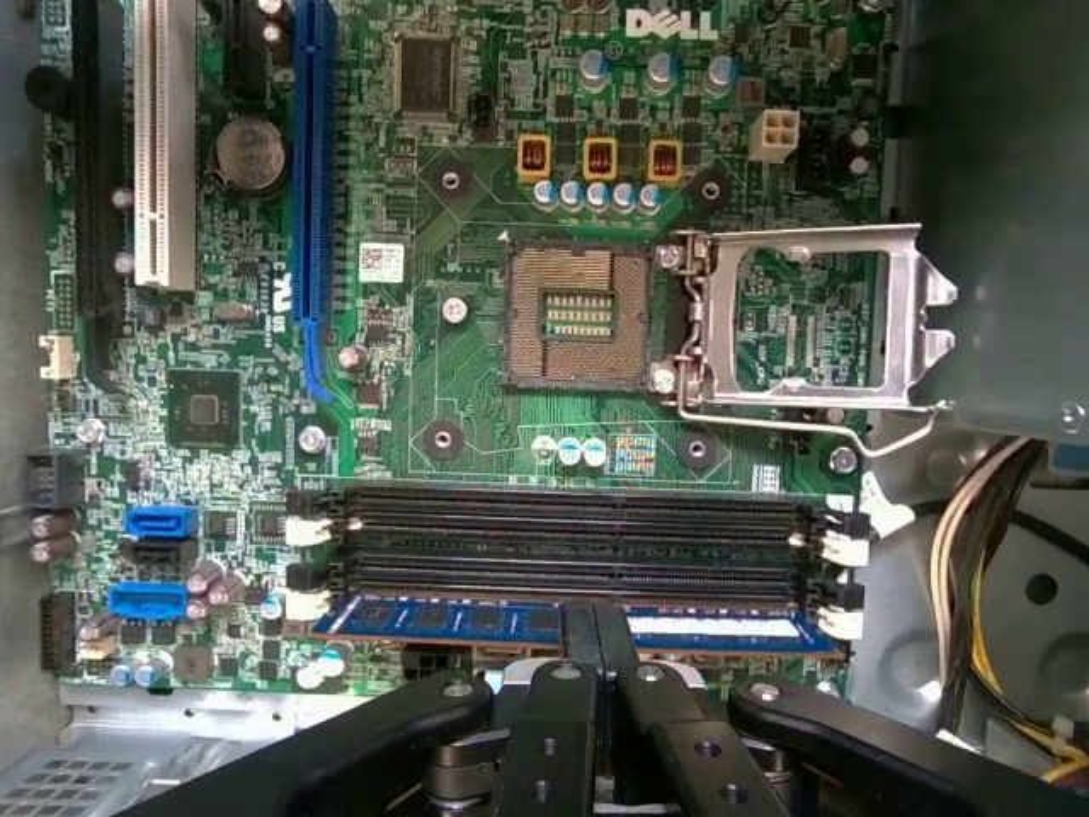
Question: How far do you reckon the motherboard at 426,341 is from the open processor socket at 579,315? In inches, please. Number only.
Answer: 2

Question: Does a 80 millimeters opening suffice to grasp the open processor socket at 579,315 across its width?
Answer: yes

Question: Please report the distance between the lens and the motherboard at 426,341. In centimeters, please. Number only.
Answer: 20

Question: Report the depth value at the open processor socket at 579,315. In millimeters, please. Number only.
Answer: 194

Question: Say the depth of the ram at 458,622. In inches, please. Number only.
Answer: 7

